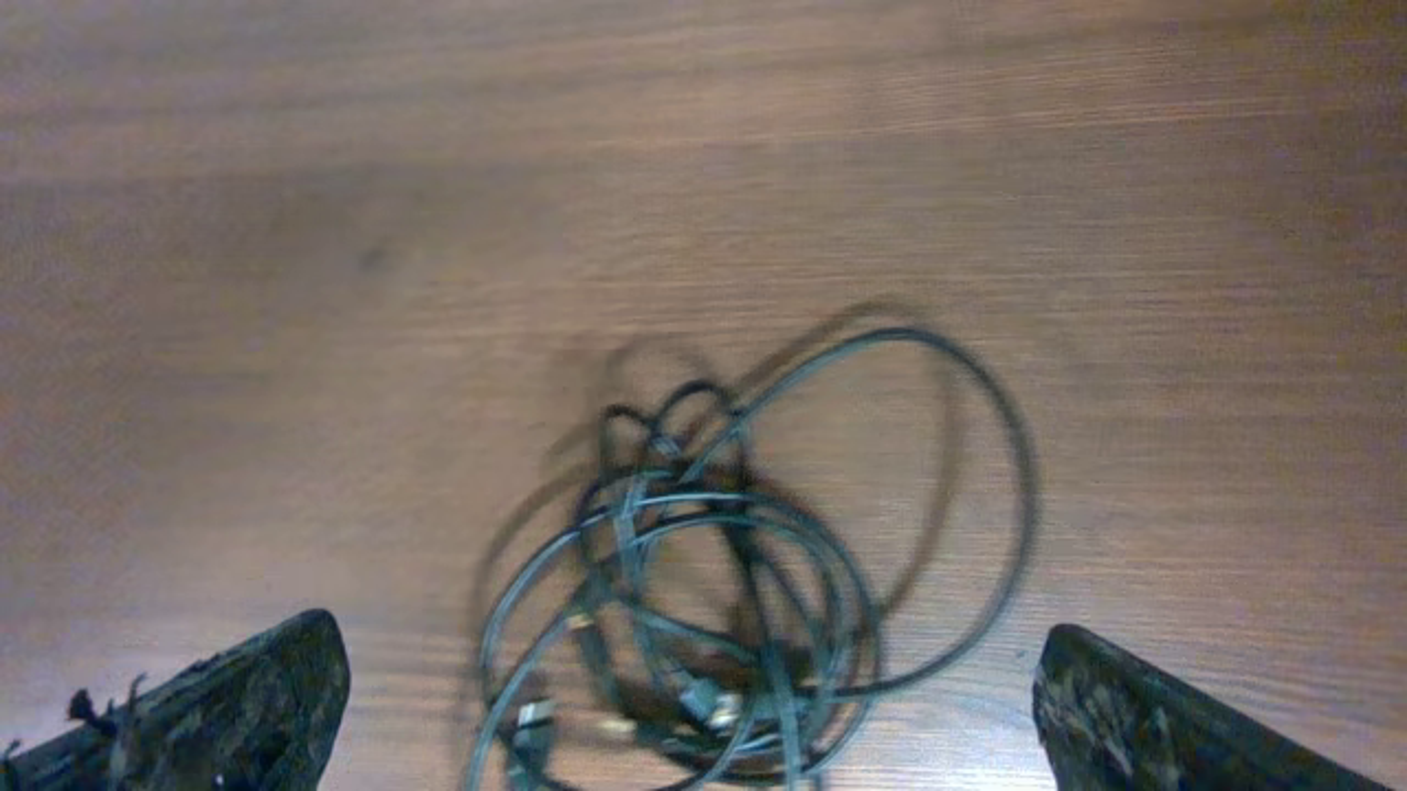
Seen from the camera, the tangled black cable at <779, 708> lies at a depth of 30.3cm.
